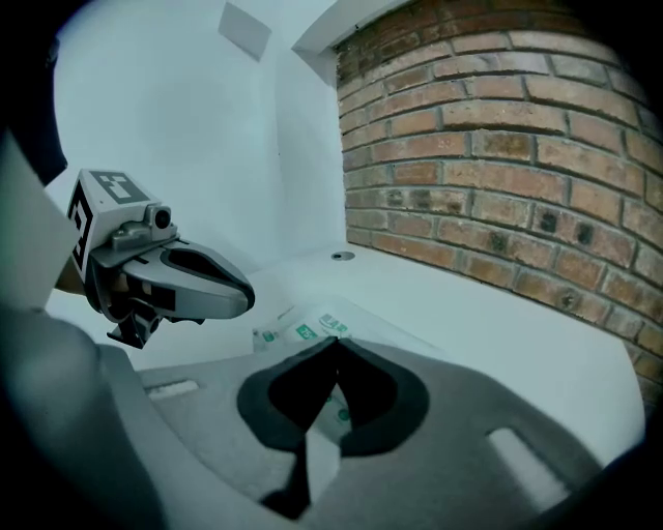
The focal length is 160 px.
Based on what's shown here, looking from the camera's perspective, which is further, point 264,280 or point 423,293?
point 264,280

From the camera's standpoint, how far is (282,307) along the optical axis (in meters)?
0.266

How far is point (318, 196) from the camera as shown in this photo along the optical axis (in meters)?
0.456

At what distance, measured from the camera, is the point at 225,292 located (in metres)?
0.105

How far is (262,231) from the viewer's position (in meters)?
0.404

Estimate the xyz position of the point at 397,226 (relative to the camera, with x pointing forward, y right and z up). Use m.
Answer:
(0.388, 0.165, 0.094)

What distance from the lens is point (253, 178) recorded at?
34.9cm

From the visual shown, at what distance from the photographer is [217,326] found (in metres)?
0.220

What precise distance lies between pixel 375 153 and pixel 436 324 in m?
0.415

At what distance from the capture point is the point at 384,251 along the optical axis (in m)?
0.443

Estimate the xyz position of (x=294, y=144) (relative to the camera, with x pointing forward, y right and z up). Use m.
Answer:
(0.368, -0.109, 0.326)

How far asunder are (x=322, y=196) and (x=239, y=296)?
42.2 cm

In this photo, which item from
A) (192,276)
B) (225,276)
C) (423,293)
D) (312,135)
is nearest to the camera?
(192,276)

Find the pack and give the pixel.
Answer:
(311, 329)

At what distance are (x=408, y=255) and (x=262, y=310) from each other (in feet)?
1.187

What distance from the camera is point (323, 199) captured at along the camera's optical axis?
1.533ft

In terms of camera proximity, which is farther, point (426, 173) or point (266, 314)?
point (426, 173)
